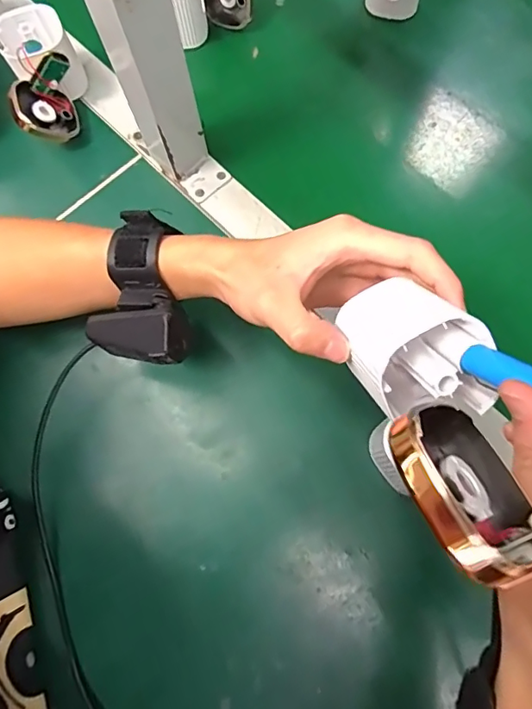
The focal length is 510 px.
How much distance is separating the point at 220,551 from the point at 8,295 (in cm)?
22.5

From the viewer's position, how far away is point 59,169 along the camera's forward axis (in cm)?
45.1

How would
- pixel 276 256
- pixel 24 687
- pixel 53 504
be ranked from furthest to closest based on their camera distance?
1. pixel 53 504
2. pixel 24 687
3. pixel 276 256

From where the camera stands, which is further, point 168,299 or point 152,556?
point 152,556

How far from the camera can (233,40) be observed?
49.0 cm

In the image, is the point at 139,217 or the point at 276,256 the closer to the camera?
the point at 276,256

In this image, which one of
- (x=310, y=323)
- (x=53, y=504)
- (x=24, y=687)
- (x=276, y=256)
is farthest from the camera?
(x=53, y=504)

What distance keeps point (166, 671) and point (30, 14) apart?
1.655 ft

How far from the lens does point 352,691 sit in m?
0.356

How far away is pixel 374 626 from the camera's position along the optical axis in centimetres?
36.0

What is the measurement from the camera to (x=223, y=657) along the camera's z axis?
0.361 m

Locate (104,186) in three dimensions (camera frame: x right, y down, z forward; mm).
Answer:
(-143, -153, 441)

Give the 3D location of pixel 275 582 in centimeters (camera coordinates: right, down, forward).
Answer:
(0.8, 14.6, 37.0)

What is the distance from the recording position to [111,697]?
1.169ft

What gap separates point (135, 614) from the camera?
0.367 metres

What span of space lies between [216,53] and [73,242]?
0.299m

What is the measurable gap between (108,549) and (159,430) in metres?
0.083

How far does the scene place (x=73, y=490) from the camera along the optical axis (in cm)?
39.1

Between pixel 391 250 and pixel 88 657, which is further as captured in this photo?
pixel 88 657

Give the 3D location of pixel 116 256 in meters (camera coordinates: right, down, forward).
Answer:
(-0.092, -0.064, 0.317)

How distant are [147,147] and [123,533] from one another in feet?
1.035

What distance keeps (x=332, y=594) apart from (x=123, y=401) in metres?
0.199

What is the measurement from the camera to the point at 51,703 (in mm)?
353
